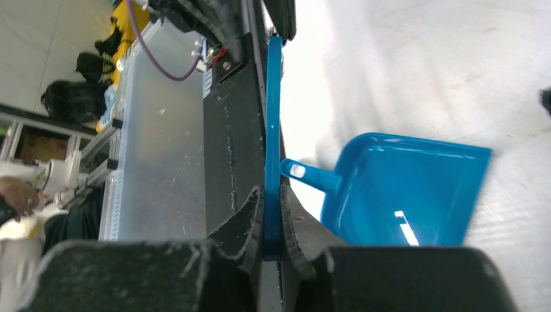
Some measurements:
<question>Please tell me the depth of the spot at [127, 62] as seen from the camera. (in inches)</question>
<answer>35 inches</answer>
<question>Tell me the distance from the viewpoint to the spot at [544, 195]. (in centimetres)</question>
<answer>19 centimetres</answer>
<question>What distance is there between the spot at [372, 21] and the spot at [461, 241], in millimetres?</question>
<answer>240 millimetres</answer>
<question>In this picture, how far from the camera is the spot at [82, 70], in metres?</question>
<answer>2.32 metres</answer>
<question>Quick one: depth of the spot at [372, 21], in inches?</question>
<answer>12 inches</answer>
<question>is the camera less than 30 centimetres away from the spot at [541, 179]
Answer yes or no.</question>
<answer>yes</answer>
